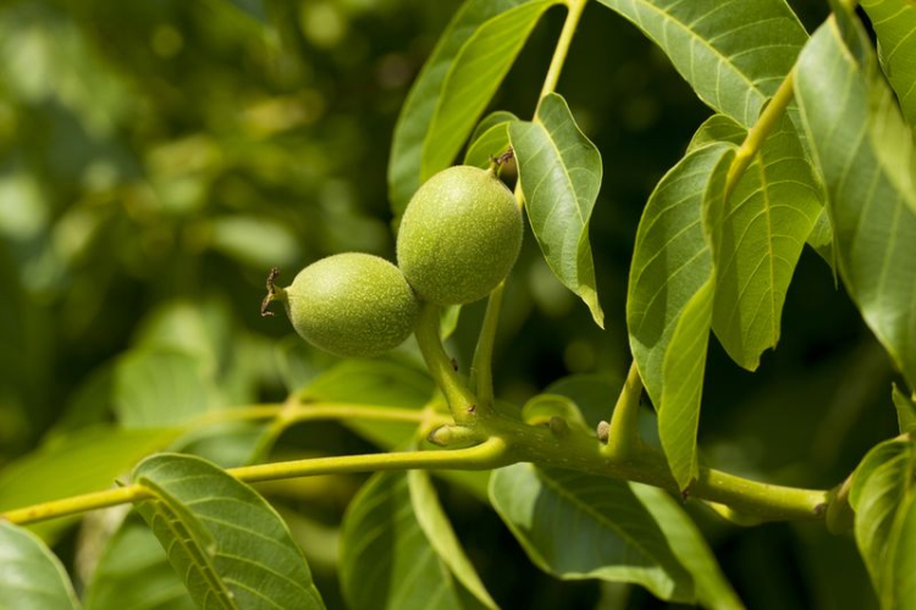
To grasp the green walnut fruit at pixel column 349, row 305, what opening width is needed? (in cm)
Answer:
2.8
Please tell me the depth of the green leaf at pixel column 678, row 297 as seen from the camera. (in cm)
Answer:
44.0
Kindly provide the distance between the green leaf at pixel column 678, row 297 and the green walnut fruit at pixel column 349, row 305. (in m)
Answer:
0.090
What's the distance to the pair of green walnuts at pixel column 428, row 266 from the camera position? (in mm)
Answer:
472
